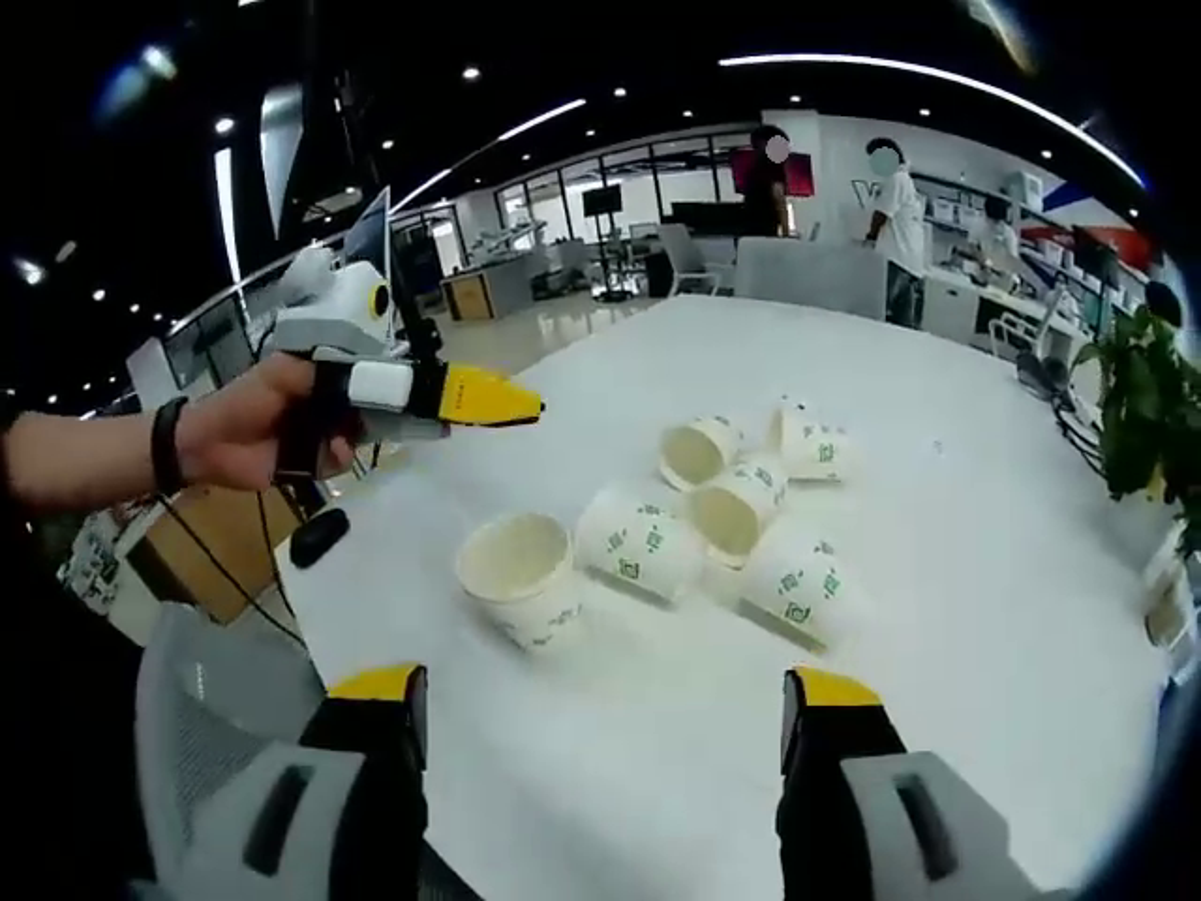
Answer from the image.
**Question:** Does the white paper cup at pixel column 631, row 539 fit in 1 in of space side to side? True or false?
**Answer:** False

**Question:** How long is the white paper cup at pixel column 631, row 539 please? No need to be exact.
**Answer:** 4 in or so.

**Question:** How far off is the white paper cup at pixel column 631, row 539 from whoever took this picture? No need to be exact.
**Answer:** 11 in.

